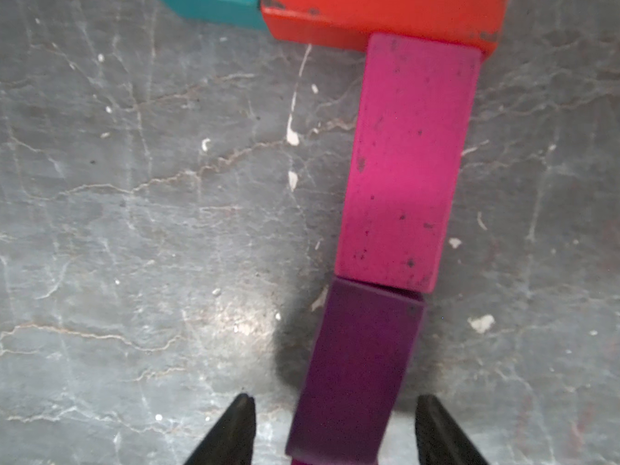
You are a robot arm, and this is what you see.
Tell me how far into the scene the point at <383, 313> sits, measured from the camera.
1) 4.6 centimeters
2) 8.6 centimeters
2) 8.6 centimeters
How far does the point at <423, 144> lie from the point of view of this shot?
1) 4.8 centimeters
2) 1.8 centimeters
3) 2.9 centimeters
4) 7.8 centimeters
4) 7.8 centimeters
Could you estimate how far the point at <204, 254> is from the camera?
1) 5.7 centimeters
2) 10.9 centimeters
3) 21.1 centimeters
2) 10.9 centimeters
